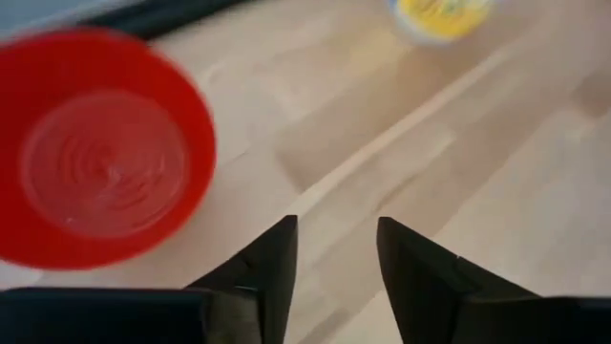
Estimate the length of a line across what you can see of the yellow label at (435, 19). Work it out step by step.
Actual span ≈ 6.6 cm
Opposite edges: (409, 19), (484, 19)
Span in the image = 484 - 409 = 75 px
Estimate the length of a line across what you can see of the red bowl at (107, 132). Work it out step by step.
Actual span ≈ 12.8 cm
Opposite edges: (107, 31), (107, 264)
Span in the image = 264 - 31 = 233 px
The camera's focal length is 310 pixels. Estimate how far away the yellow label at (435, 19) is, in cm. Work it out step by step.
Depth = focal length * actual span / span in the image = 310 * 6.6 / 75 = 27.3 cm
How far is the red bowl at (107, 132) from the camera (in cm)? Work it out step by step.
Depth = focal length * actual span / span in the image = 310 * 12.8 / 233 = 17.0 cm
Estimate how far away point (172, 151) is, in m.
0.199
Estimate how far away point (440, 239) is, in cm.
25.6
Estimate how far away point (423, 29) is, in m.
0.279
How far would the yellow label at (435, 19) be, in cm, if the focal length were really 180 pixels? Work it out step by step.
Depth = focal length * actual span / span in the image = 180 * 6.6 / 75 = 15.8 cm
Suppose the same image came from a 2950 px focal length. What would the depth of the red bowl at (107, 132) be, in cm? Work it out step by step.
Depth = focal length * actual span / span in the image = 2950 * 12.8 / 233 = 162.1 cm
